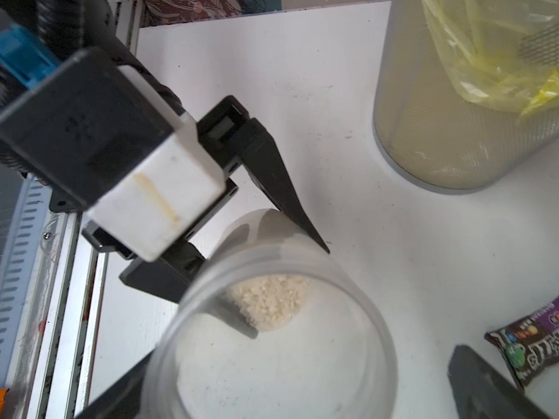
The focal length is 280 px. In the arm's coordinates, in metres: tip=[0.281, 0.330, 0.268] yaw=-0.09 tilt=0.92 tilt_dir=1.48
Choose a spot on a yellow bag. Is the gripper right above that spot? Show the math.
Yellow bag: at (554, 28)
Spot straight below the gripper: (310, 351)
Gap right in the picture ≈ 0.145 m
Gap up in the picture ≈ 0.167 m
Picture right, in the arm's axes = (cos(yaw), sin(yaw)) = (cos(-0.09), sin(-0.09)) = (0.996, -0.090)
Picture up, in the arm's axes = (-sin(yaw), cos(yaw)) = (0.090, 0.996)
Move = gap right * picture right + gap up * picture up = 0.145 * (0.996, -0.090) + 0.167 * (0.090, 0.996) = (0.159, 0.153) m
Target = tip + move = (0.281, 0.330) + (0.159, 0.153) = (0.440, 0.483) m
Length of the move = sqrt(0.159^2 + 0.153^2) = 0.221 m
Lined up (within 0.02 m)? 0.221 >= 0.02, so no
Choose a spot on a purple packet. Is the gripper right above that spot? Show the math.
Purple packet: at (556, 333)
Spot straight below the gripper: (310, 351)
Gap right in the picture ≈ 0.270 m
Gap up in the picture ≈ 0.019 m
Picture right, in the arm's axes = (cos(yaw), sin(yaw)) = (cos(-0.09), sin(-0.09)) = (0.996, -0.090)
Picture up, in the arm's axes = (-sin(yaw), cos(yaw)) = (0.090, 0.996)
Move = gap right * picture right + gap up * picture up = 0.270 * (0.996, -0.090) + 0.019 * (0.090, 0.996) = (0.271, -0.005) m
Target = tip + move = (0.281, 0.330) + (0.271, -0.005) = (0.552, 0.325) m
Length of the move = sqrt(0.271^2 + (-0.005)^2) = 0.271 m
Lined up (within 0.02 m)? 0.271 >= 0.02, so no
